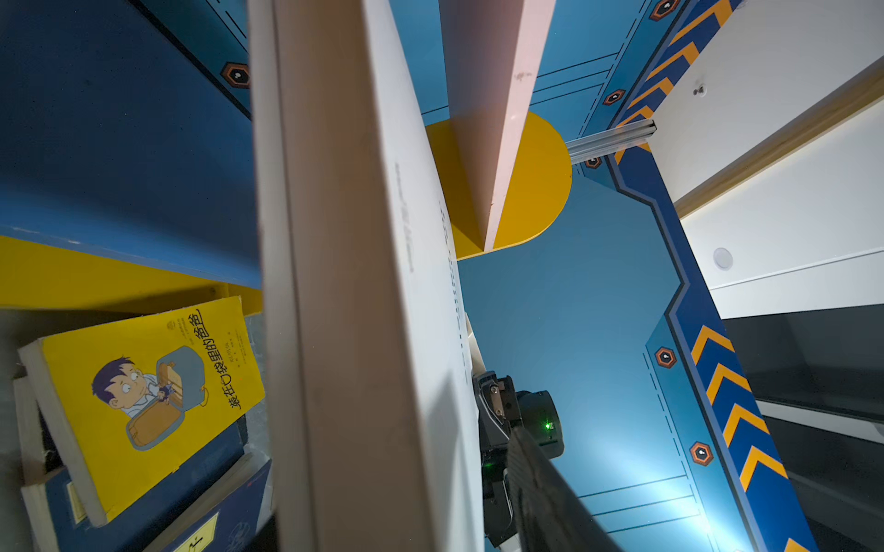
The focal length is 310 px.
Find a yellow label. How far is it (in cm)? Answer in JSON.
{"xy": [78, 510], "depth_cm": 23.9}
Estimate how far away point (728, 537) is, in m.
0.647
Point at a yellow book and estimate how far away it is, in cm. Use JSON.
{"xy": [145, 384], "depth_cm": 29.9}
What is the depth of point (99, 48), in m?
0.214
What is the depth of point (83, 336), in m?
0.261
